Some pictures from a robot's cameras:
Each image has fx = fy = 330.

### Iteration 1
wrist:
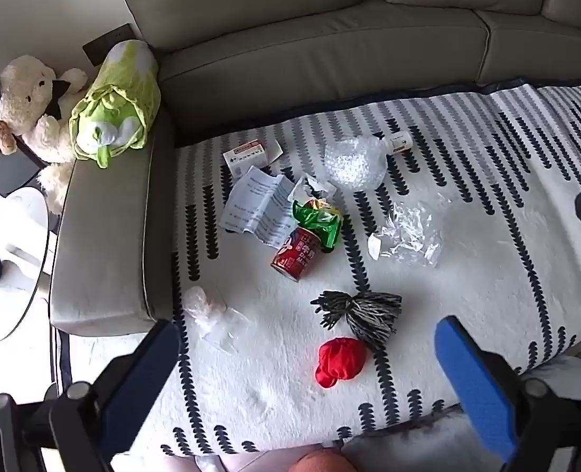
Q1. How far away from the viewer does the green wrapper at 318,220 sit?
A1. 61.2 cm


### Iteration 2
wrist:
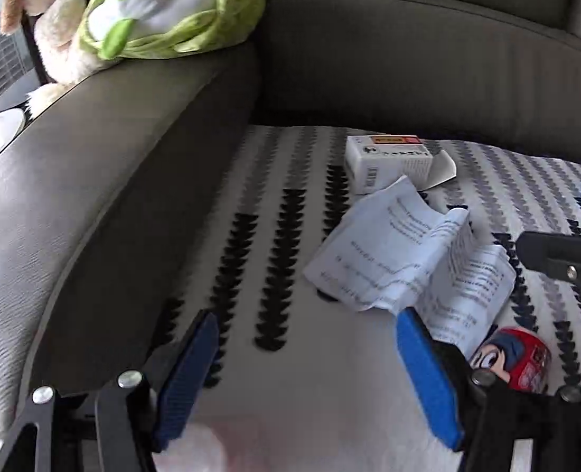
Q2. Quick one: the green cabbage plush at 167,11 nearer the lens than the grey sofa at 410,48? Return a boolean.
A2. True

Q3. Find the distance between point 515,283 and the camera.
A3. 26.8 cm

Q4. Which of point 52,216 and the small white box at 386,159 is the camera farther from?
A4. The small white box at 386,159

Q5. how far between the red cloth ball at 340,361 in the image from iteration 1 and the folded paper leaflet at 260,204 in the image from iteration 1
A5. 35.8 cm

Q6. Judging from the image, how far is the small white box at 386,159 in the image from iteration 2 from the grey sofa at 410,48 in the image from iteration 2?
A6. 22.6 cm

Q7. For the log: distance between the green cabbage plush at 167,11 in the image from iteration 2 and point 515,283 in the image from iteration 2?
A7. 44.9 cm

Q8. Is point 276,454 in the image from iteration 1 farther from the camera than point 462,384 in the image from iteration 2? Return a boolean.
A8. True

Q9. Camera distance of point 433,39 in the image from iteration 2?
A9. 38.8 cm

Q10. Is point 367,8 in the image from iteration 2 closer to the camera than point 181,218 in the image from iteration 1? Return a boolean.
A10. True

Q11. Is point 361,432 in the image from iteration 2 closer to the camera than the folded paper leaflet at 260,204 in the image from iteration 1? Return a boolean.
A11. True

